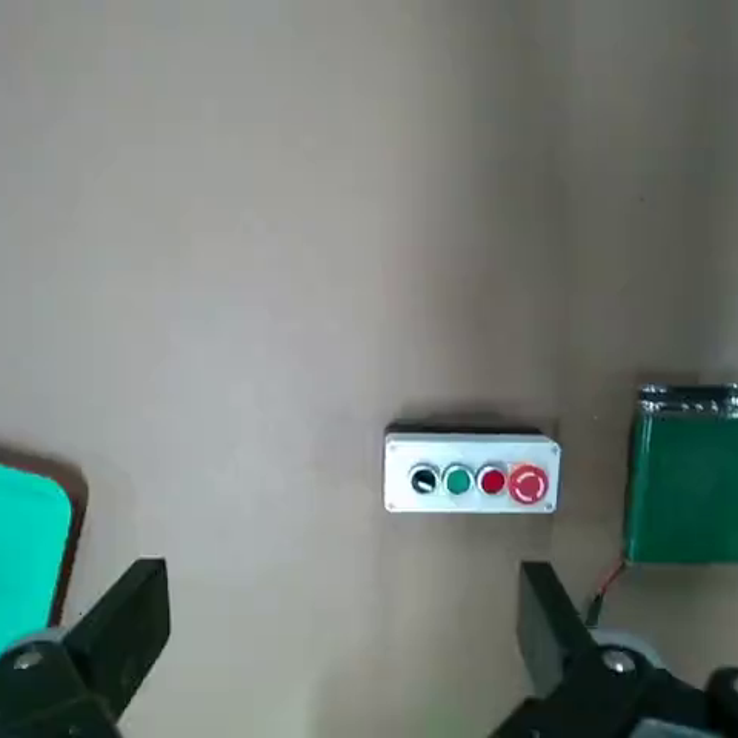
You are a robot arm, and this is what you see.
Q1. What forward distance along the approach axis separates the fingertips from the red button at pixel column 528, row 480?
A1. 403 millimeters

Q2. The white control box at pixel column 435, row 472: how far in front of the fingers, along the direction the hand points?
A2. 411 millimeters

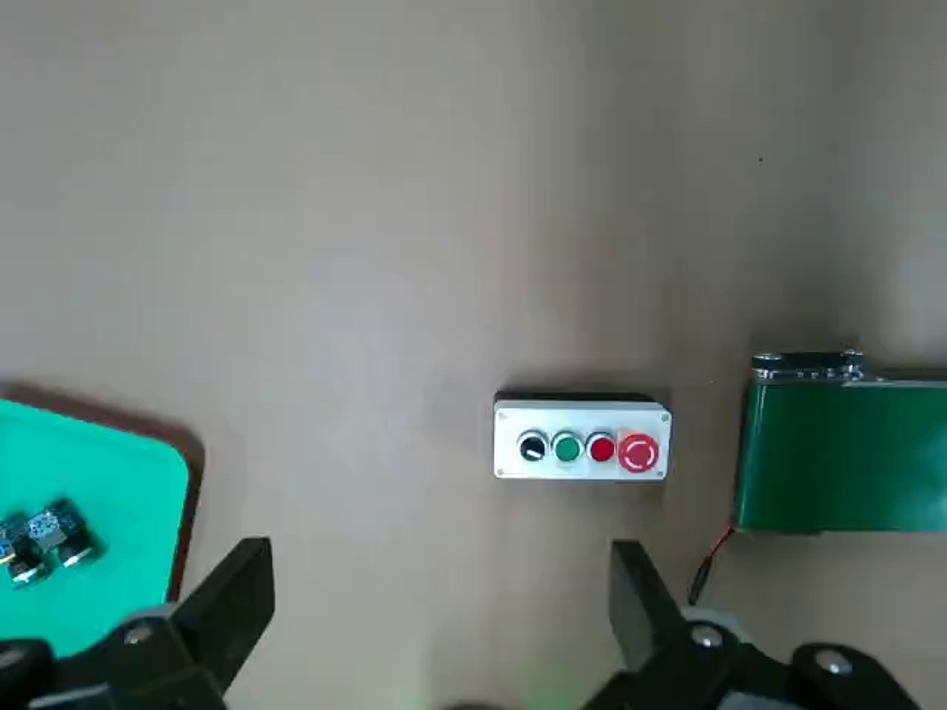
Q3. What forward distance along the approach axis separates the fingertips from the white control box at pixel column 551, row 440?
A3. 394 millimeters

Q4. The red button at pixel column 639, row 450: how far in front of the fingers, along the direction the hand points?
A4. 381 millimeters

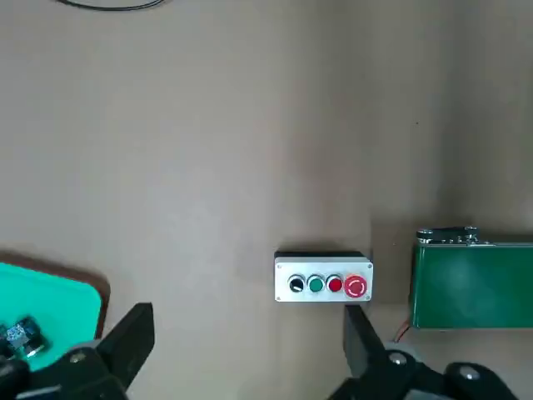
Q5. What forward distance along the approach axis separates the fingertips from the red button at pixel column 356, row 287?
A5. 378 millimeters

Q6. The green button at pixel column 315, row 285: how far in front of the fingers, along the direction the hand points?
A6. 383 millimeters

